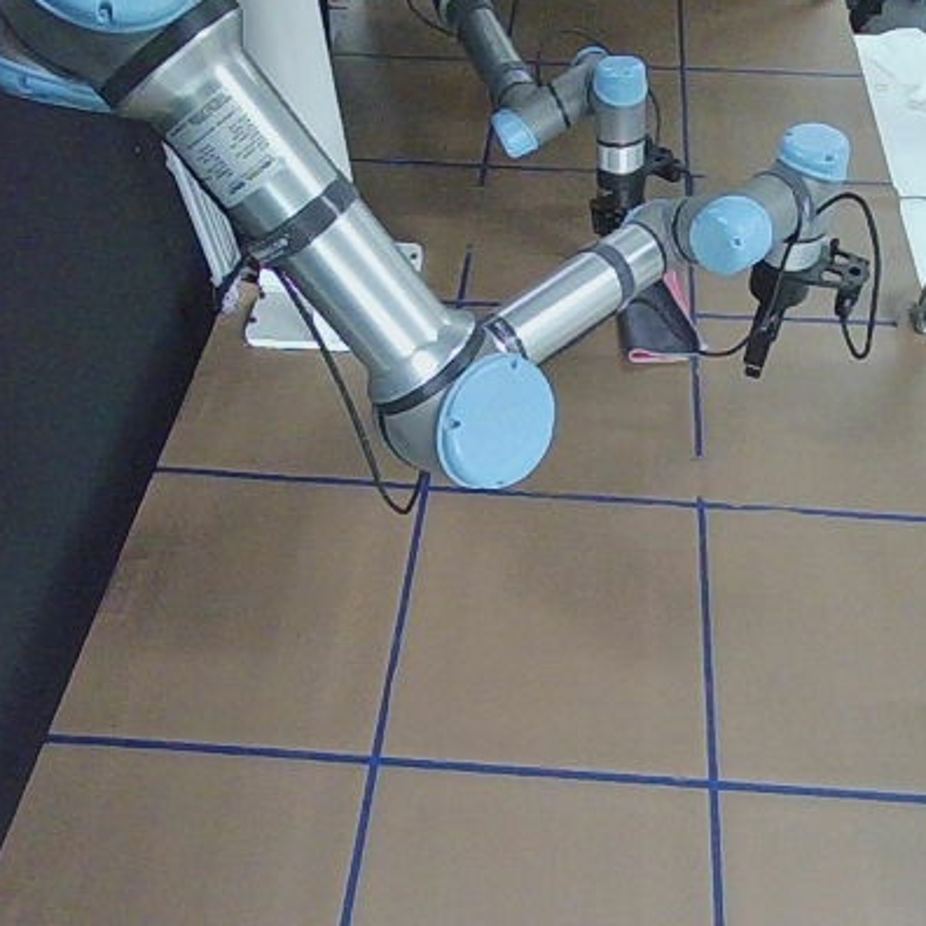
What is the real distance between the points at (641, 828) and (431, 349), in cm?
59.7
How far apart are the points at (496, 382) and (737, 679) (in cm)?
56.6
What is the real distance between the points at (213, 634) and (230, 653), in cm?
3.9
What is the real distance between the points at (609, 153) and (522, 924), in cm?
108.5
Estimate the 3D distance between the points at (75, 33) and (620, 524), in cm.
84.8
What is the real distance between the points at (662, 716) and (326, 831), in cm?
41.6
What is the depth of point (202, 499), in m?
1.243
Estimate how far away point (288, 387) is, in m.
1.372
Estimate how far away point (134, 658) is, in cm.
109.7
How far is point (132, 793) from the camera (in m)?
1.003
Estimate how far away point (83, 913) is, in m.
0.930
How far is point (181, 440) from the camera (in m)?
1.305
